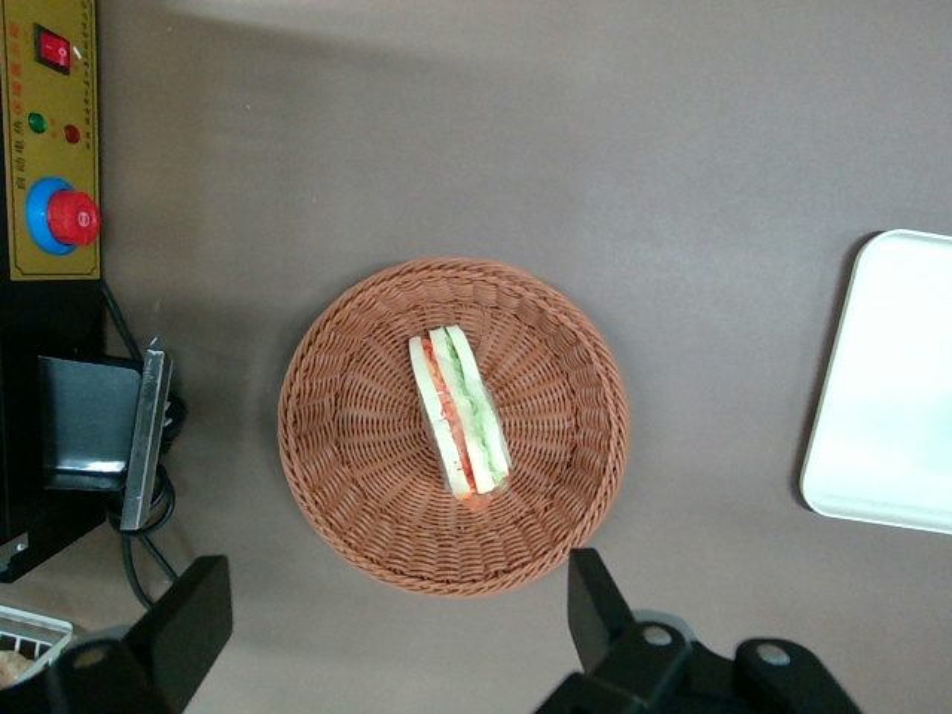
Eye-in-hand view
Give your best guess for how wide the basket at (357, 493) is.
Around 29.1 centimetres, I'd say.
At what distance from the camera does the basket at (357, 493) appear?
53.5 centimetres, roughly.
